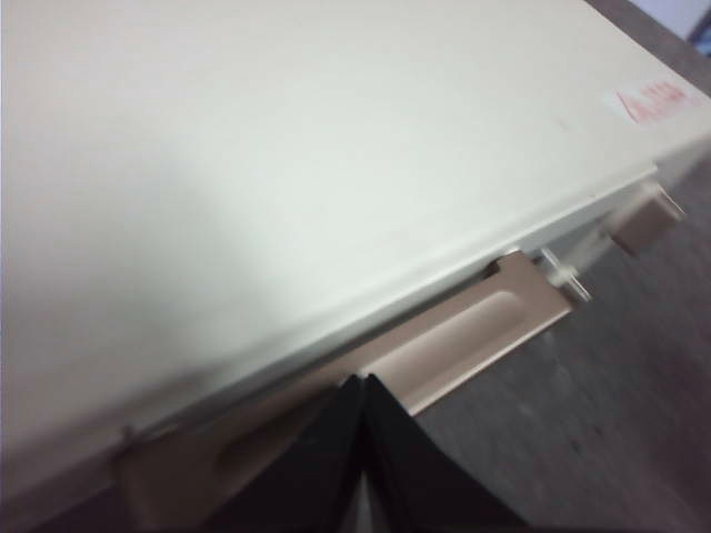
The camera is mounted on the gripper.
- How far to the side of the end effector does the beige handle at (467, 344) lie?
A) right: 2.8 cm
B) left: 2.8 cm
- A) right: 2.8 cm
